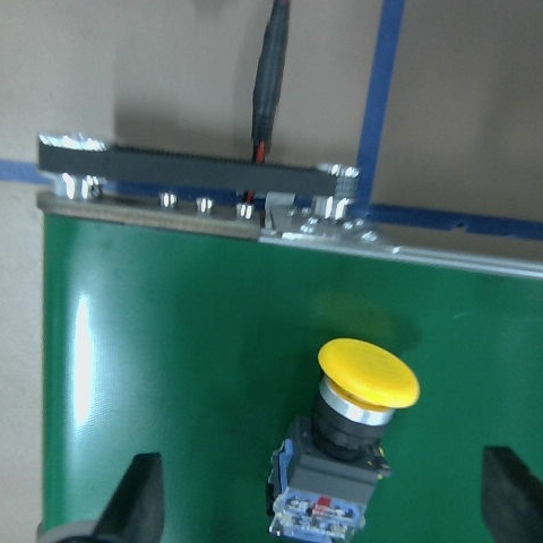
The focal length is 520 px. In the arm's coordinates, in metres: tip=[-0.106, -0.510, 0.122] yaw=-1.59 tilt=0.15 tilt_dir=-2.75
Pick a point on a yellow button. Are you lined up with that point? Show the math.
Yellow button: at (360, 367)
Where the gripper would land: (299, 382)
Gap right in the picture: about 0.021 m
Gap up in the picture: about 0.013 m
Picture right, in the arm's axes = (cos(yaw), sin(yaw)) = (cos(-1.59), sin(-1.59)) = (-0.019, -1.000)
Picture up, in the arm's axes = (-sin(yaw), cos(yaw)) = (1.000, -0.019)
Move = gap right * picture right + gap up * picture up = 0.021 * (-0.019, -1.000) + 0.013 * (1.000, -0.019) = (0.013, -0.021) m
Goal = tip + move = (-0.106, -0.510) + (0.013, -0.021) = (-0.093, -0.531) m
Length of the move = sqrt(0.013^2 + (-0.021)^2) = 0.025 m
Lined up (within 0.02 m)? 0.025 >= 0.02, so no
